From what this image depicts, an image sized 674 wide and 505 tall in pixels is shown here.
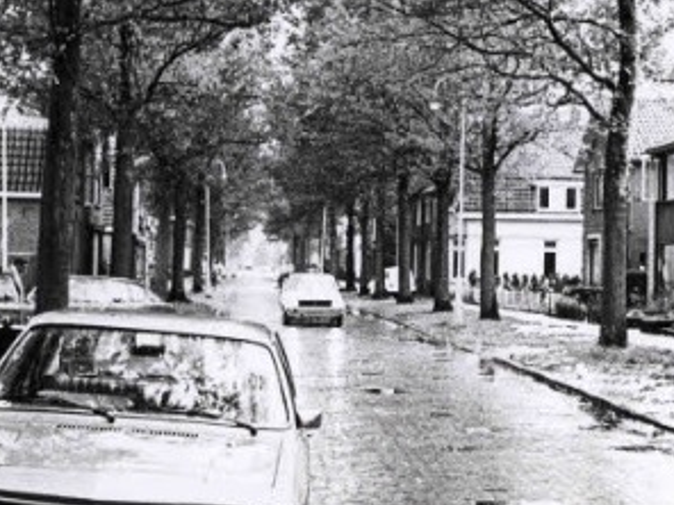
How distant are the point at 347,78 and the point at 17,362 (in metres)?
36.4

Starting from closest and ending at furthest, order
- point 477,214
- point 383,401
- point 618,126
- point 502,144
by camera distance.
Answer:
point 383,401 → point 618,126 → point 502,144 → point 477,214

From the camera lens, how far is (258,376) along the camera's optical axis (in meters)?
7.42

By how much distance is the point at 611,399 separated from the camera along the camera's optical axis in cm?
1890

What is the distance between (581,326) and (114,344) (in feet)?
105

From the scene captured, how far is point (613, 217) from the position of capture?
2740 centimetres

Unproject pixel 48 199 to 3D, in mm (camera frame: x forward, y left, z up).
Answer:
(19311, 3921, 734)

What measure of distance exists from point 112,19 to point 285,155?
147ft

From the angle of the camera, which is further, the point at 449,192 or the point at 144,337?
the point at 449,192

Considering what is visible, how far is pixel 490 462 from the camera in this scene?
43.0ft

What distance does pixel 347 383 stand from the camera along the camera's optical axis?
69.4 ft

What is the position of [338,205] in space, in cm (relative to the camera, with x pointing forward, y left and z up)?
(7071, -7, 236)

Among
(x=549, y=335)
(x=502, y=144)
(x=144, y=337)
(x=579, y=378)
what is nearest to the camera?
(x=144, y=337)

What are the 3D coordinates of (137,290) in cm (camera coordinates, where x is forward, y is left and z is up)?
(2766, 389, -73)

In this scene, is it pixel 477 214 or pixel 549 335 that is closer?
pixel 549 335

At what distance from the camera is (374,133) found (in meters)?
47.1

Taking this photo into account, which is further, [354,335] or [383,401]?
[354,335]

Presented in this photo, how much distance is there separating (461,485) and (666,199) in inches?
1679

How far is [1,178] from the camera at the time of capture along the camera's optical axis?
154 ft

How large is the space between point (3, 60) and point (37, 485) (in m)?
16.6

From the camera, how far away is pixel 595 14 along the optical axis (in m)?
27.5

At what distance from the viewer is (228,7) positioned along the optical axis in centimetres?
2161

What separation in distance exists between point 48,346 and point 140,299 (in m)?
20.0
